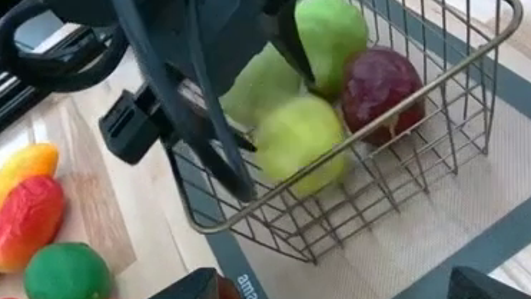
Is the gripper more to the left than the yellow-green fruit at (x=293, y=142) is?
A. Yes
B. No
B
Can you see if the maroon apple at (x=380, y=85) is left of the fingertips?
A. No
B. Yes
A
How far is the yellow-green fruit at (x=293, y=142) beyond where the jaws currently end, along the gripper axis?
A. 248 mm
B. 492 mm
A
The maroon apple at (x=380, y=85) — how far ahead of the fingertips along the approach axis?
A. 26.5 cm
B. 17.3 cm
A
